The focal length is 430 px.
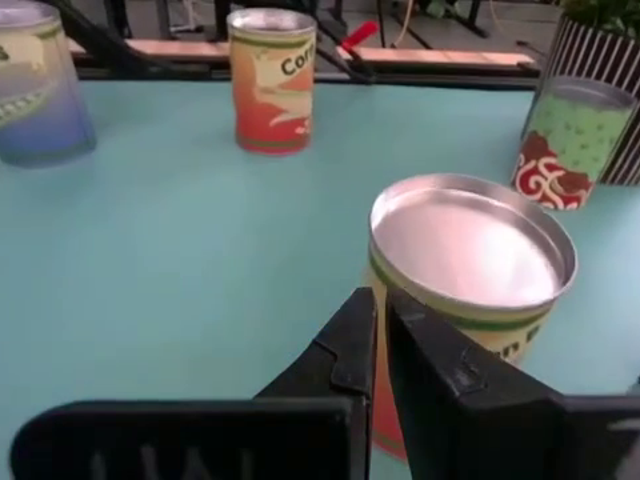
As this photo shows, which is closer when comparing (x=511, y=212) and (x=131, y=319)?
(x=511, y=212)

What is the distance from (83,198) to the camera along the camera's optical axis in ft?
1.023

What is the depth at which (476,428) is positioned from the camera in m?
0.051

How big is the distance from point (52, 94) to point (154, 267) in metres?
0.159

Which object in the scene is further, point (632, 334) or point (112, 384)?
point (632, 334)

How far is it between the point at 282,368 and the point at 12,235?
192mm

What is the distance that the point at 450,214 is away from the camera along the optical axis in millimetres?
152

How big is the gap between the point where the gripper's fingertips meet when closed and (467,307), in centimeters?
2.7

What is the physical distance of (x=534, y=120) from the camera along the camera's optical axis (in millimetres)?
326

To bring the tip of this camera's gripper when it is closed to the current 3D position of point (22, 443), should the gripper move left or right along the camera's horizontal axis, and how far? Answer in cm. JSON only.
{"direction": "left", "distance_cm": 4.3}

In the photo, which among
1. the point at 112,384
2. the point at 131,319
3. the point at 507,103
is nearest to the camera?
the point at 112,384

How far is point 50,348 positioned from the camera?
0.712 ft

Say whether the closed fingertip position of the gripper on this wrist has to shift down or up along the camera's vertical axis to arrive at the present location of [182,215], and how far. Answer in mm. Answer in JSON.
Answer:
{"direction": "up", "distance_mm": 35}

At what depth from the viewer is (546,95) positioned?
311 millimetres

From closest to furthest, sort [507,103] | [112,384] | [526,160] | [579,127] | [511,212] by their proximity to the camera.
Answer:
[511,212] < [112,384] < [579,127] < [526,160] < [507,103]

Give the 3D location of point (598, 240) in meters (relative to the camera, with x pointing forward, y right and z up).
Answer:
(0.309, 0.205, 0.000)

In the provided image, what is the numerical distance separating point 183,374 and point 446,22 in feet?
12.306

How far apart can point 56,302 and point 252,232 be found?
0.115m

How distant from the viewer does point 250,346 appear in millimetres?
223

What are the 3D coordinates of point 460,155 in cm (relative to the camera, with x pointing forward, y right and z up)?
(39.0, 12.8, 7.7)

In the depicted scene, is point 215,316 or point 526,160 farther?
point 526,160

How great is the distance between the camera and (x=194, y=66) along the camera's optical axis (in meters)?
0.474

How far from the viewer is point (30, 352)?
0.215 meters

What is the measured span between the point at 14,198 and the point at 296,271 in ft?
0.661

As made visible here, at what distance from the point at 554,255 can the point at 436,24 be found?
11.970ft

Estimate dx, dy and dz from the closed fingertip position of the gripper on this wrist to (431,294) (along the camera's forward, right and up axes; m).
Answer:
(0.015, 0.014, 0.003)

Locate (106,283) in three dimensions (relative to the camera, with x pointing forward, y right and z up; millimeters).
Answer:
(251, -118, -24)
